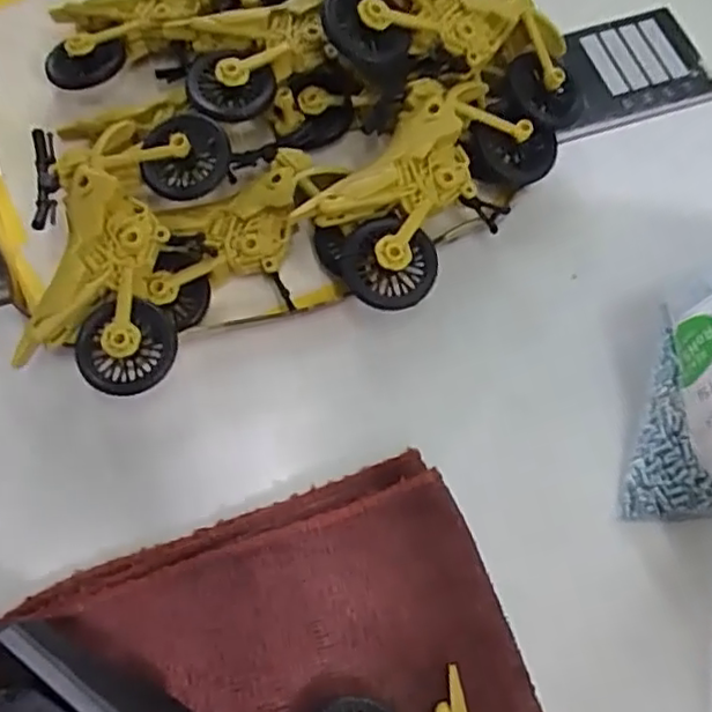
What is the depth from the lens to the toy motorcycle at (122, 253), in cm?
29.2
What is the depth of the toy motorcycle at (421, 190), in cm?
30.5
